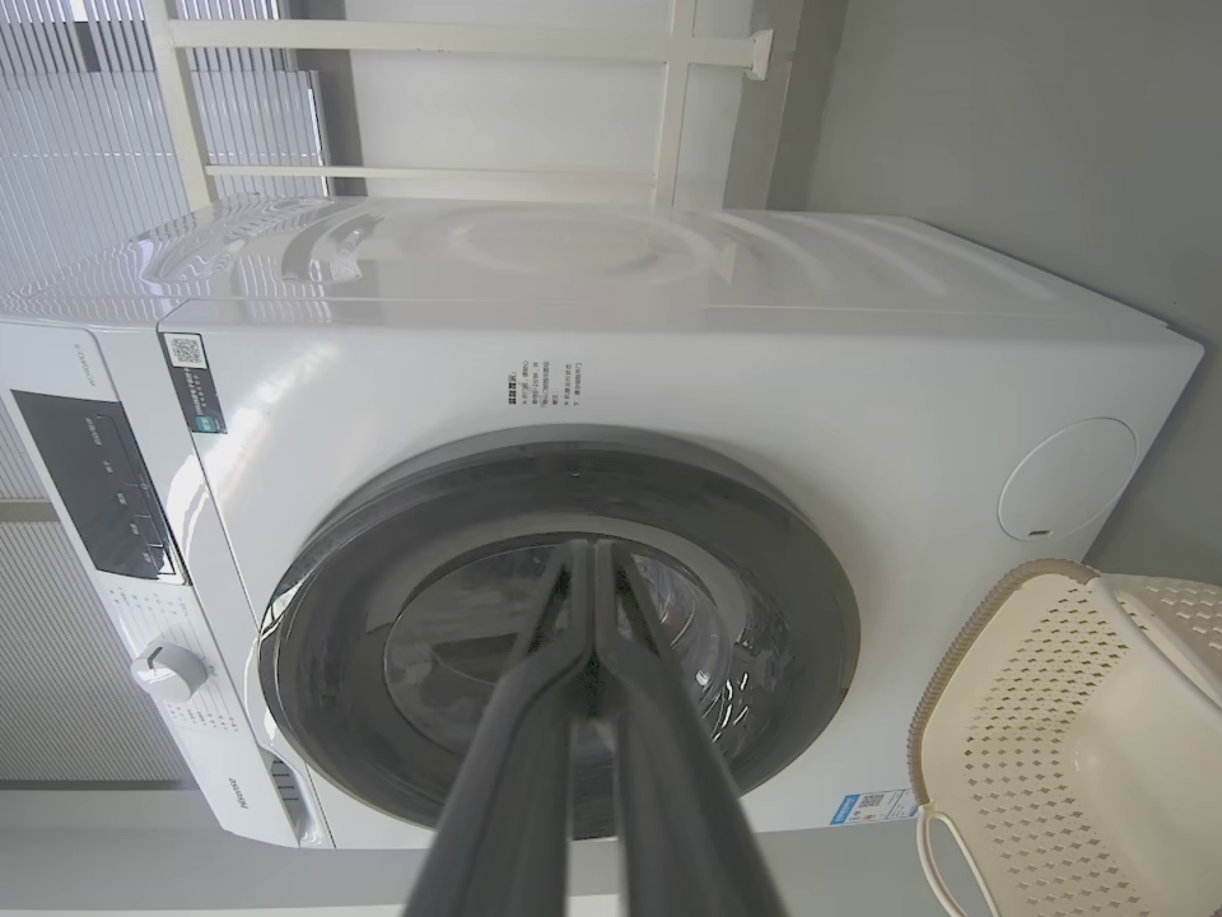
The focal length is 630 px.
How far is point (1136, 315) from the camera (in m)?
0.470
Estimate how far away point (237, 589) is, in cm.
47.3
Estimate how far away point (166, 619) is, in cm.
49.3
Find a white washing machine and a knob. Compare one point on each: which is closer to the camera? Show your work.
White washing machine: pixel (353, 396), depth ≈ 39.2 cm
Knob: pixel (166, 670), depth ≈ 50.7 cm
Comparison: 39.2 < 50.7
Closer: white washing machine
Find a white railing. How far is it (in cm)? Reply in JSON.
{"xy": [686, 52], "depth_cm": 107.4}
